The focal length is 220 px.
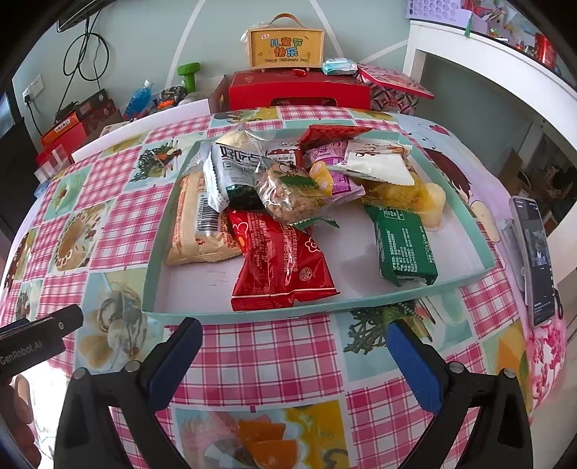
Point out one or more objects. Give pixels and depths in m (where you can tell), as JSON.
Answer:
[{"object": "yellow carry box", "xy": [286, 45]}, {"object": "silver pack", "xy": [234, 169], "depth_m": 0.159}, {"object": "red gift box", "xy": [299, 90], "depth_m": 0.401}, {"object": "green pack", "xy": [403, 245], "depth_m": 0.153}, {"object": "red pack", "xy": [281, 263], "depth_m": 0.145}, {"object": "beige biscuit pack", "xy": [194, 231], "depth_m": 0.161}]

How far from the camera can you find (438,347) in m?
0.135

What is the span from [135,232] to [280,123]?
269mm

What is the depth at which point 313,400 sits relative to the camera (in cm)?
12.4

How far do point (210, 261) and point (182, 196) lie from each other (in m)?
0.064

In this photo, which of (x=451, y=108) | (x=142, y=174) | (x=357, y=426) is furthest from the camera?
(x=451, y=108)

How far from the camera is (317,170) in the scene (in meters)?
0.188

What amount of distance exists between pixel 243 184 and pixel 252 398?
6.00 inches

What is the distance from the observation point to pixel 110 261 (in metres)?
0.182

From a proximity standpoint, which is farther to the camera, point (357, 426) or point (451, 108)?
point (451, 108)

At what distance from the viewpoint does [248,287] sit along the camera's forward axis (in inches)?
5.30

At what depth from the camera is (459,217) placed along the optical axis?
0.186m

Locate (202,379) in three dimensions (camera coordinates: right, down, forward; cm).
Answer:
(-6.3, 8.8, 12.9)

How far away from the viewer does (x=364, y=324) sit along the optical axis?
0.500 ft

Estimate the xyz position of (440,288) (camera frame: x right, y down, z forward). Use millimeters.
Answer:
(120, 28, 150)

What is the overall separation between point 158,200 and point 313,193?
19.5cm

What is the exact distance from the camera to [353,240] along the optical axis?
0.616 feet

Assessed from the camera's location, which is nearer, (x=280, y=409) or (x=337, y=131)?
(x=280, y=409)
